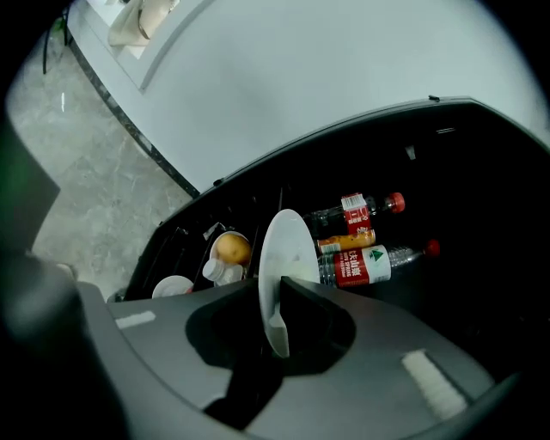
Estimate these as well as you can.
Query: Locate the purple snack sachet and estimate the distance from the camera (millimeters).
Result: purple snack sachet not found
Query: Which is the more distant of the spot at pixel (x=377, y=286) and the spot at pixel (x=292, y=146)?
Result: the spot at pixel (x=377, y=286)
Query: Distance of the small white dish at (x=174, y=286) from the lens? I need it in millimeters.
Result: 307 mm
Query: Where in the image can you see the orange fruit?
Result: (x=230, y=249)
